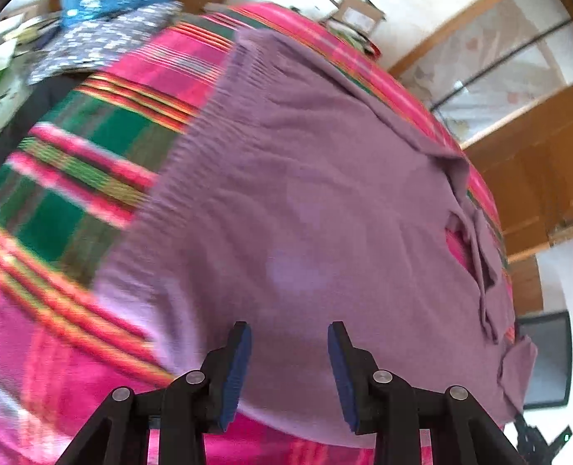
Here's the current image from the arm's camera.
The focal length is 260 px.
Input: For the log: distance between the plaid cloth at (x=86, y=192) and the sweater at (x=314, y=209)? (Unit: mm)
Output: Estimated: 147 millimeters.
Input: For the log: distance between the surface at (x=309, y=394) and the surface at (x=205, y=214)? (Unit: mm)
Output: Estimated: 112 millimeters.
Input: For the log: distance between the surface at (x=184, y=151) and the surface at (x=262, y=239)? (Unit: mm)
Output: Estimated: 72 millimeters.
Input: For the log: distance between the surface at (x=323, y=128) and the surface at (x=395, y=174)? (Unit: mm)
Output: Estimated: 94 millimeters.
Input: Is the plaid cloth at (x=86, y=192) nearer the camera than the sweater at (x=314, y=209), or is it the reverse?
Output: It's the plaid cloth.
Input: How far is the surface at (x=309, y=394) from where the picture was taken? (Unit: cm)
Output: I'd estimate 11.6 centimeters.
